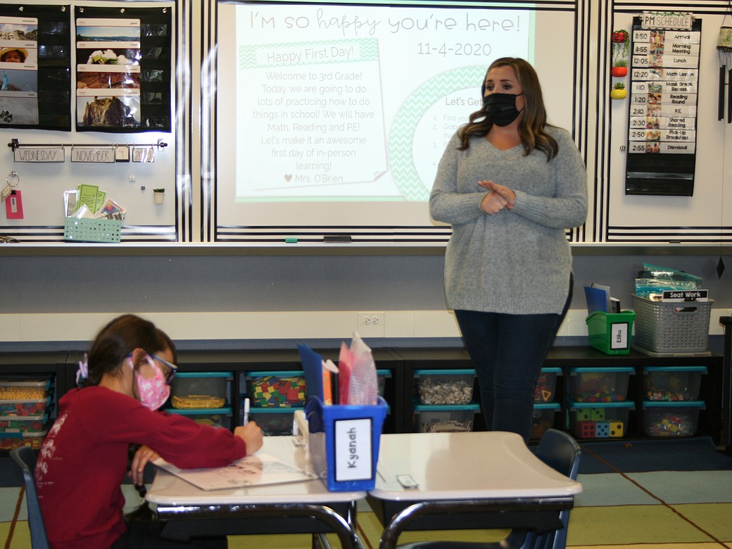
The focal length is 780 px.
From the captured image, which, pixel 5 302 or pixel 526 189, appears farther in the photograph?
pixel 5 302

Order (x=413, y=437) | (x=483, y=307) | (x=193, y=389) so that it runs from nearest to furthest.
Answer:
1. (x=413, y=437)
2. (x=483, y=307)
3. (x=193, y=389)

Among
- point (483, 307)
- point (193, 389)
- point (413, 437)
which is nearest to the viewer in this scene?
point (413, 437)

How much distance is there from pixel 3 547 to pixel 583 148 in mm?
3145

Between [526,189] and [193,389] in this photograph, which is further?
[193,389]

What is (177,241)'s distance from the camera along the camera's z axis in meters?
3.84

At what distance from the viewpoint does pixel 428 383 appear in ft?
12.5

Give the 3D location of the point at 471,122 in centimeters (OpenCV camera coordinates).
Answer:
(34, -48, 250)

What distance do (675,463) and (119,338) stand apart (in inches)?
112

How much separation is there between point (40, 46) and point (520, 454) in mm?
3149

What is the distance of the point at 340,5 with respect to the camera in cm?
384

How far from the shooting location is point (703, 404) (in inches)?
155

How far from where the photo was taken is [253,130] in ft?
12.6

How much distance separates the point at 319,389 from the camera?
137cm

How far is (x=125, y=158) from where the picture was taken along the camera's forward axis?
378 centimetres

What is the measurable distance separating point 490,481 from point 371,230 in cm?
262

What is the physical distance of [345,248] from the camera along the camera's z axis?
3.80m

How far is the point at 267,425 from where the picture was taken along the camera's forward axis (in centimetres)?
377

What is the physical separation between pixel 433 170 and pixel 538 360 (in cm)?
184

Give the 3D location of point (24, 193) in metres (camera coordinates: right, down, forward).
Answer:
(-1.63, -0.39, 3.76)

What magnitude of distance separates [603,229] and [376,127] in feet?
4.27

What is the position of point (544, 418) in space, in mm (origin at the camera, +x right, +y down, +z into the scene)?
(898, 724, 3934)
